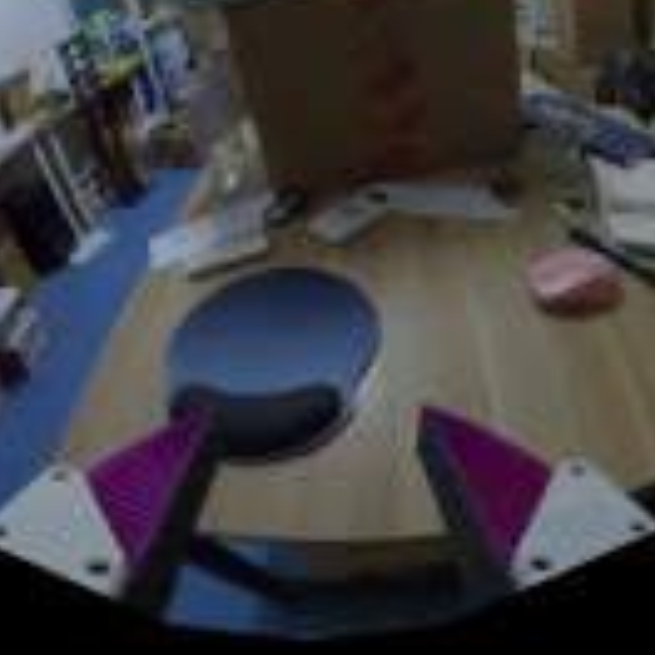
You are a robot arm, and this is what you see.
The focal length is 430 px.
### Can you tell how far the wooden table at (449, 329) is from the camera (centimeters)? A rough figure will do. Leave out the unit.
42

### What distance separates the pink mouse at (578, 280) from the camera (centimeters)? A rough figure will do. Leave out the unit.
39

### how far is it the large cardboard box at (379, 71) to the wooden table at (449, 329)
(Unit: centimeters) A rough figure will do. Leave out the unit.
36

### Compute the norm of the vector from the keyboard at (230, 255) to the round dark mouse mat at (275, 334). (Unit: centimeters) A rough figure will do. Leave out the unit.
16

